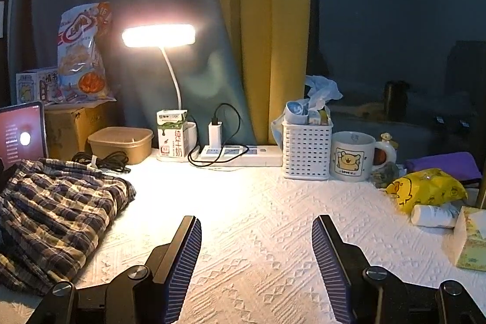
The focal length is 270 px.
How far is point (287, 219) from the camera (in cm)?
41.9
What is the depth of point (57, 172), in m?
0.41
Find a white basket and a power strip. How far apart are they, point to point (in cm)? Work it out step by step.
White basket: at (307, 143), depth: about 52.3 cm
Power strip: at (258, 155), depth: about 61.3 cm
Offset across the image: about 9.7 cm
Depth offset = 61.3 - 52.3 = 9.0 cm
Straight-line distance = sqrt(offset across the image^2 + depth offset^2) = sqrt(9.7^2 + 9.0^2) = 13.2 cm
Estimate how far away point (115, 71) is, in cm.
65.0
